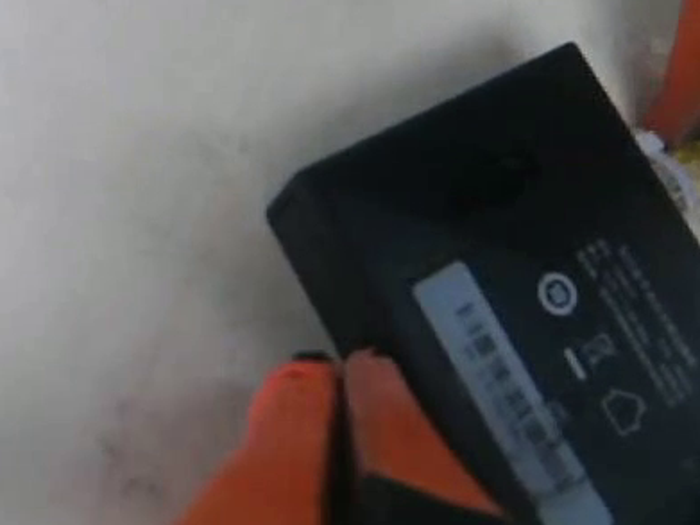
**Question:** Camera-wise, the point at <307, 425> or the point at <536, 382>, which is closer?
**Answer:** The point at <307, 425>

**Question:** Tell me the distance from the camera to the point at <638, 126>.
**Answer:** 0.167 m

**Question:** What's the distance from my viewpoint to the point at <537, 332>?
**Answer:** 0.123 m

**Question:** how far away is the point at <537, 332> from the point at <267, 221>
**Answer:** 0.045 m

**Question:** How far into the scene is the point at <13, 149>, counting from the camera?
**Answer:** 0.132 m

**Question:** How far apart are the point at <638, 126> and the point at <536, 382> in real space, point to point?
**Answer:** 0.068 m

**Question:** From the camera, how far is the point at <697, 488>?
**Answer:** 0.126 m

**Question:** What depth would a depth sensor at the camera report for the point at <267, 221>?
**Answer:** 0.139 m

